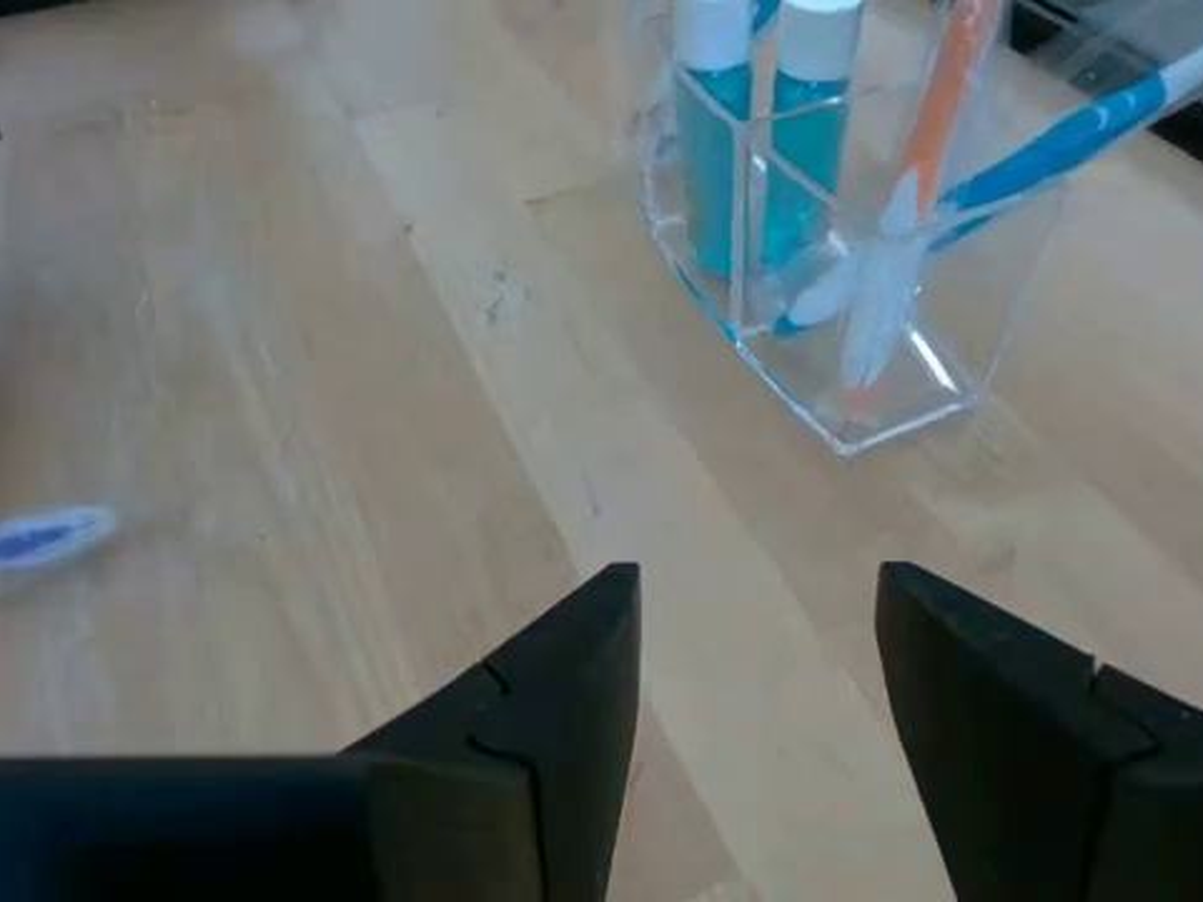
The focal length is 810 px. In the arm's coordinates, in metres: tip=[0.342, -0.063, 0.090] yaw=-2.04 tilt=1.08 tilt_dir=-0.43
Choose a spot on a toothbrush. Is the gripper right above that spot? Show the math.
Toothbrush: pixel (38, 539)
Going straight down, the gripper lands at: (754, 811)
Error right in the image ≈ -0.194 m
Error up in the image ≈ 0.070 m
Image right, in the arm's axes = (cos(yaw), sin(yaw)) = (cos(-2.04), sin(-2.04)) = (-0.452, -0.892)
Image up, in the arm's axes = (-sin(yaw), cos(yaw)) = (0.892, -0.452)
Move = error right × image right + error up × image up = -0.194 × (-0.452, -0.892) + 0.070 × (0.892, -0.452) = (0.150, 0.141) m
Goal = tip + move = (0.342, -0.063) + (0.150, 0.141) = (0.492, 0.078) m
Length of the move = √(0.150² + 0.141²) = 0.206 m
Lined up (within 0.02 m)? 0.206 ≥ 0.02, so no
